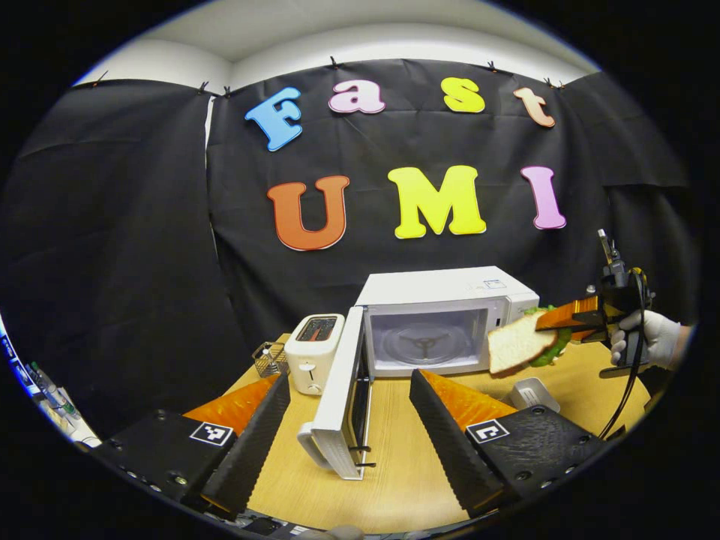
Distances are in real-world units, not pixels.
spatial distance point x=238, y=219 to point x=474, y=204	87 centimetres
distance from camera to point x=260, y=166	78 centimetres
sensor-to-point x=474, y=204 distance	77 centimetres
